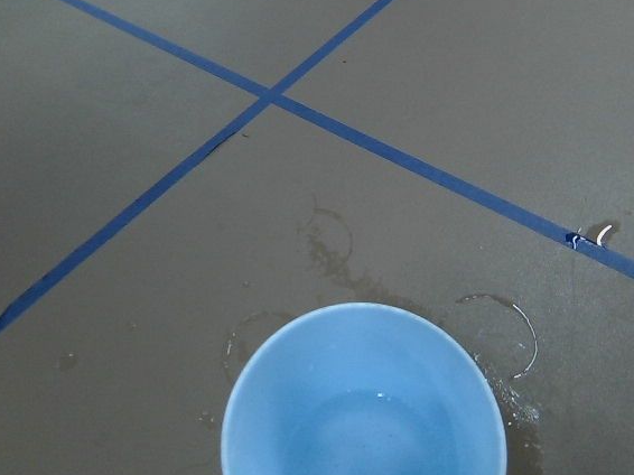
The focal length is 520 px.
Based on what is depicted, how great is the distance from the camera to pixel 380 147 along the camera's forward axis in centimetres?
31.2

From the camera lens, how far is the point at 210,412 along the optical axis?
9.10 inches

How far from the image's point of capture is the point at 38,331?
0.26m

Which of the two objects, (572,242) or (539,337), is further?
(572,242)

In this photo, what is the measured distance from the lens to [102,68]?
0.38m

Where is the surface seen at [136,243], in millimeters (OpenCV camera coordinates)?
(-100, 3, 288)

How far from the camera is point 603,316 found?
0.24m

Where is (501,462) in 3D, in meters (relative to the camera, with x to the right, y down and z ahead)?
(0.052, 0.064, 0.146)

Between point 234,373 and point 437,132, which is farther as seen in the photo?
point 437,132

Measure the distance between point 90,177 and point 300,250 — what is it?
0.14m

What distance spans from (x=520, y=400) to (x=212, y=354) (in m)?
0.14

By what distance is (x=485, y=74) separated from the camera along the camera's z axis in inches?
13.44

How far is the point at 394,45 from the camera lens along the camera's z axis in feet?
1.21

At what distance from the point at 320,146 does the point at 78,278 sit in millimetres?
156

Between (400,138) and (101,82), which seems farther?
(101,82)

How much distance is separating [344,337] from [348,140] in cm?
17.0

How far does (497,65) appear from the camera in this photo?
0.34 meters

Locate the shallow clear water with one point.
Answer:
[363, 435]
